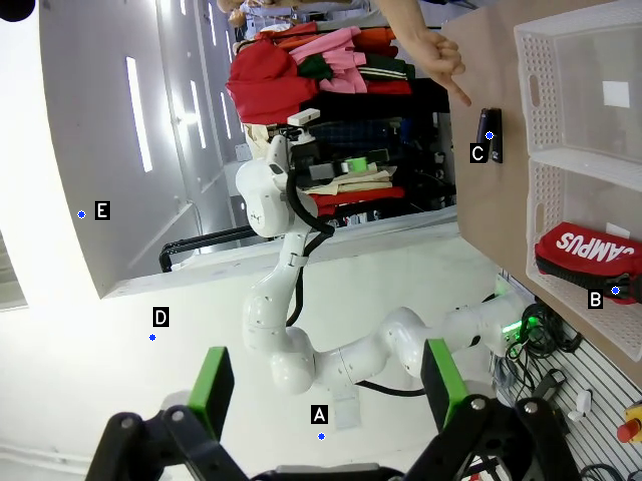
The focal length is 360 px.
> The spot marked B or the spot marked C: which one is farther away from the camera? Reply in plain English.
My answer is the spot marked C.
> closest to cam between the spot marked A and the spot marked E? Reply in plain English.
the spot marked E
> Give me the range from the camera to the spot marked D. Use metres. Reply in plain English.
1.99 meters or so.
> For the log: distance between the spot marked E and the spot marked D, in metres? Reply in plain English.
Just about 0.85 meters.
